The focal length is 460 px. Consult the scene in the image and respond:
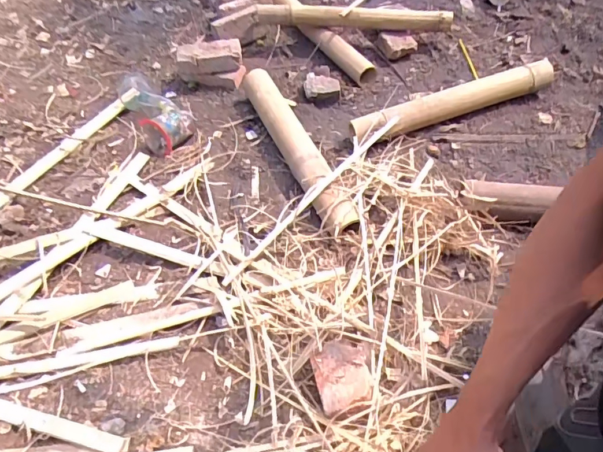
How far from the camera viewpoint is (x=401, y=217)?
0.921 meters

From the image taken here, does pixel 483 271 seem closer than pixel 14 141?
Yes

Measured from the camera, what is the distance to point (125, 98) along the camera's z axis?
1236 mm

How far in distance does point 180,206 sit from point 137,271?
16.7cm

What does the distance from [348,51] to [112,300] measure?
0.877 metres

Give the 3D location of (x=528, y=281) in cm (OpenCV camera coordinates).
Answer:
(20.0, 4.9, 40.0)

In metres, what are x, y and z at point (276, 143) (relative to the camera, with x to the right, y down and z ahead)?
(-0.059, -0.197, 1.108)

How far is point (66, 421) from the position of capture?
0.763 meters

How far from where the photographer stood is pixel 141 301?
900mm

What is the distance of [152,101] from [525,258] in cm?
105.8

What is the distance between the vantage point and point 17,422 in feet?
2.531

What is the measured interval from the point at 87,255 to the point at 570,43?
1.435 m

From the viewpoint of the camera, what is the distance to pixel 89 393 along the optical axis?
2.618ft

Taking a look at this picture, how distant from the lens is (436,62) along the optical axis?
50.61 inches

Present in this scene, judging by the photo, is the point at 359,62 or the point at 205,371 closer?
the point at 205,371

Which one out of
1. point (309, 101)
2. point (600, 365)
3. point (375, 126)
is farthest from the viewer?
point (309, 101)

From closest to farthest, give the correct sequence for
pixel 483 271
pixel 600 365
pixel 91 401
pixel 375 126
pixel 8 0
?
pixel 600 365, pixel 91 401, pixel 483 271, pixel 375 126, pixel 8 0

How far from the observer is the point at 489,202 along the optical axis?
0.870 m

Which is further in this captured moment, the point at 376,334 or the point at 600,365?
the point at 376,334

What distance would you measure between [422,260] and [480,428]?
0.480m

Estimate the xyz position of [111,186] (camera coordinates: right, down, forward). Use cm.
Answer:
(-43.7, -9.1, 108.1)

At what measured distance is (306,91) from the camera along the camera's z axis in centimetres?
119.4

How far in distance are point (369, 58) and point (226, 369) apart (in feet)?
2.976
